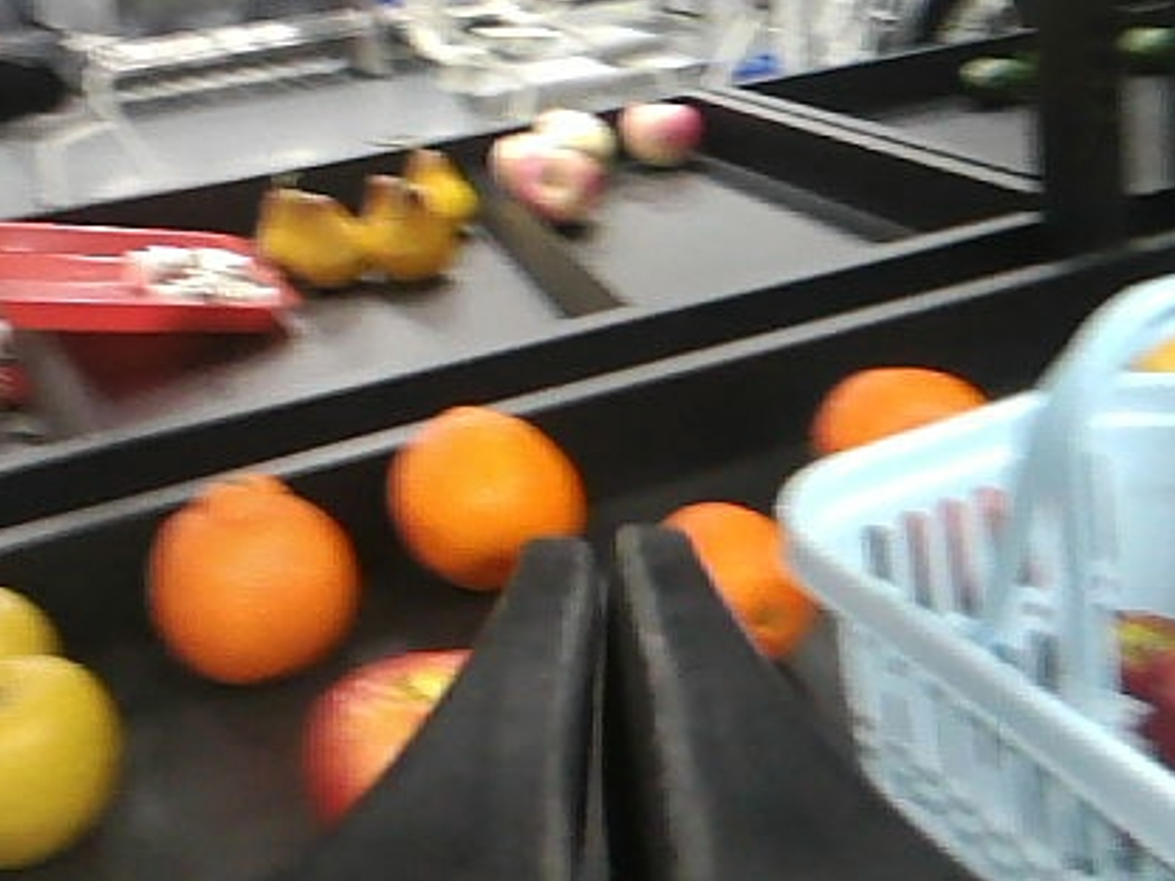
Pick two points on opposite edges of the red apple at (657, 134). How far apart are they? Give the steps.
Physical size ~ 9.2 cm
Opposite edges: (619, 134), (701, 134)
Size in the image = 701 - 619 = 82 px
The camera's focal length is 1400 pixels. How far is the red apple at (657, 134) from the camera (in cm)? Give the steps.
Depth = focal length * physical size / size in the image = 1400 * 9.2 / 82 = 157.1 cm
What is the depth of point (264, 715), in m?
0.667
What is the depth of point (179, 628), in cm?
66.9
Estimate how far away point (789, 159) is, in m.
1.454
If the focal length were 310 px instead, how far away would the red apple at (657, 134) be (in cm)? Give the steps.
Depth = focal length * physical size / size in the image = 310 * 9.2 / 82 = 34.8 cm
